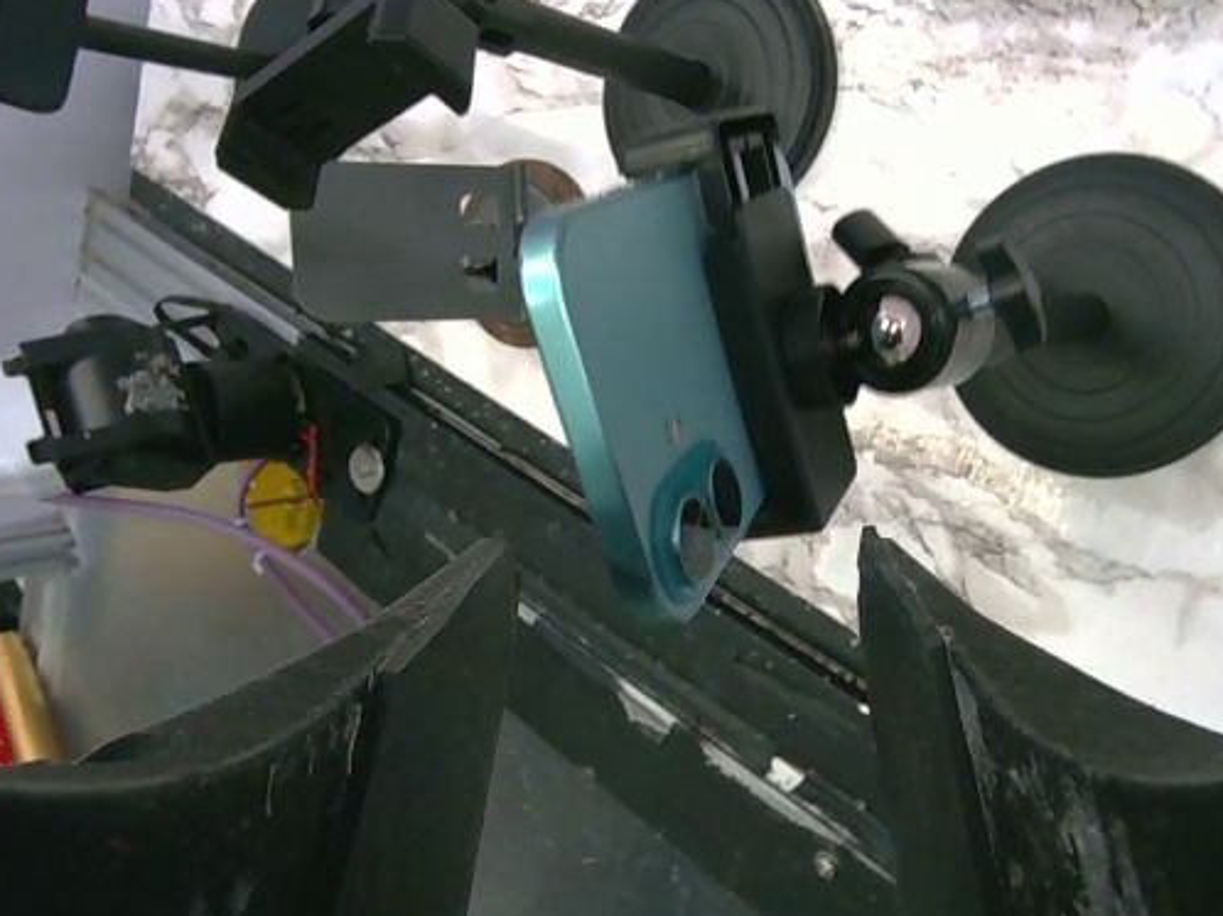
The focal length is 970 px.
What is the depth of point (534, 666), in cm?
51.3
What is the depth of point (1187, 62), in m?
0.320
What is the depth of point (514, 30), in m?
0.300
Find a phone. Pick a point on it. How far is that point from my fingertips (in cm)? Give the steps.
Where the fingertips would meet: at (686, 553), depth ≈ 14.9 cm
Phone: at (617, 303), depth ≈ 15.4 cm
Forward = object depth − fingertip depth = 15.4 − 14.9 = 0.5 cm
Right of the fingertips ≈ -1.1 cm
Down from the fingertips ≈ -3.9 cm
Total distance = √(forward² + right² + down²) = √(0.5² + (-1.1)² + (-3.9)²) = 4.1 cm
